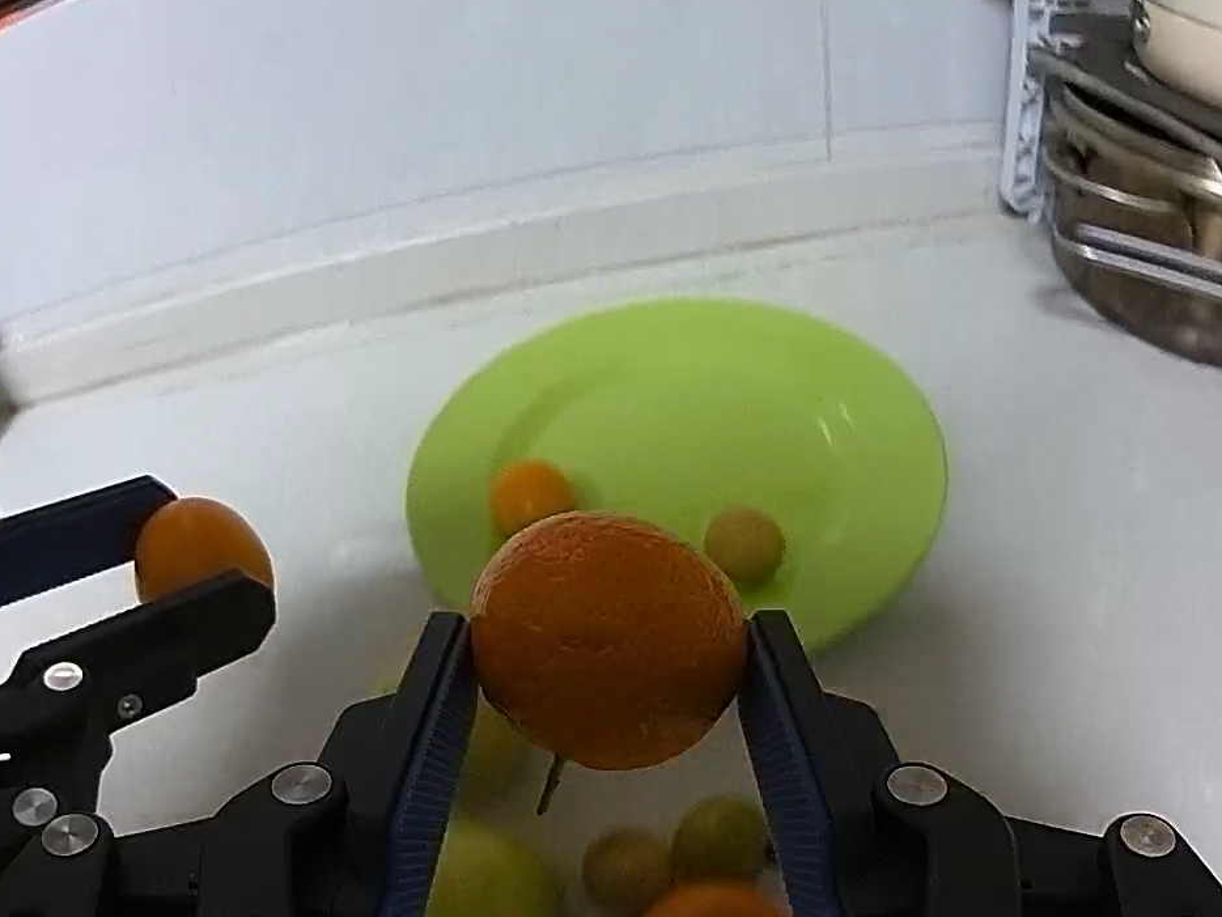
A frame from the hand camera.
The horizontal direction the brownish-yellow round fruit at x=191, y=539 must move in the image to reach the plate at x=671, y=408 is right.
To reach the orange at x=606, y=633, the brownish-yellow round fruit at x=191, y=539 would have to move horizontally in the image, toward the right.
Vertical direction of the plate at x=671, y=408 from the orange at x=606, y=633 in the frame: up
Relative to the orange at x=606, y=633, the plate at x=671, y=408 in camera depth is farther.
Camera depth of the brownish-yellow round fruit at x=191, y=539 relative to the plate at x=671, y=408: closer.
